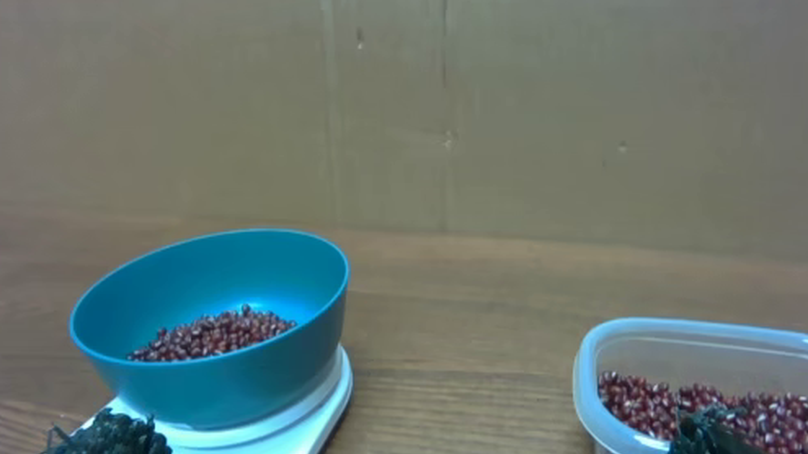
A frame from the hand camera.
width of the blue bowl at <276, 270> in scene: 13.4 centimeters
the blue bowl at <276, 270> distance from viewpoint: 40.7 centimeters
